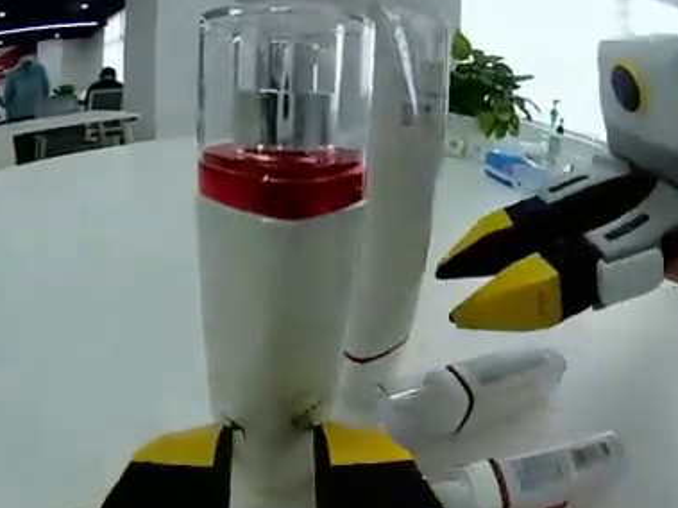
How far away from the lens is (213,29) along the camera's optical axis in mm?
70

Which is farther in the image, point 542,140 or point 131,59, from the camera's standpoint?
point 131,59

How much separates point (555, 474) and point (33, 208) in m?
0.571

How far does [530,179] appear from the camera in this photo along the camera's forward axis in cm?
74.5

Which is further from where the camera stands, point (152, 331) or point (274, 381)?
point (152, 331)

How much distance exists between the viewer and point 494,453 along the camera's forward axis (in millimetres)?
157

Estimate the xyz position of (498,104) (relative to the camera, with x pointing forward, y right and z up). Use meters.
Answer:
(0.976, 0.481, 0.423)

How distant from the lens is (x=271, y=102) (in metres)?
0.075

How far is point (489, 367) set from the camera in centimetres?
17.7

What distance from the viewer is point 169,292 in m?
0.252

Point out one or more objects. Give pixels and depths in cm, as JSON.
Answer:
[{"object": "white table", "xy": [34, 319], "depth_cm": 19.2}, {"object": "potted plant", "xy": [485, 86], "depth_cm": 96.2}, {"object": "white bottle", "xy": [278, 283], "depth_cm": 9.1}, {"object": "tall white tube", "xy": [399, 194], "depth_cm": 14.1}]

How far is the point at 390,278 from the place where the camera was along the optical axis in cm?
15.6

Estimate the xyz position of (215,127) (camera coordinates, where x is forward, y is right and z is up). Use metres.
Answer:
(0.079, -0.027, 0.029)

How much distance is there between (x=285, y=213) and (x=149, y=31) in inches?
114.70

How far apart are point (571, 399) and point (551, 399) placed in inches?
0.65

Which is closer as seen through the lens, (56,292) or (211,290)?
(211,290)

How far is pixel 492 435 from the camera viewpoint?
6.61 inches

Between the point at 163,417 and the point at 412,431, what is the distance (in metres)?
0.119
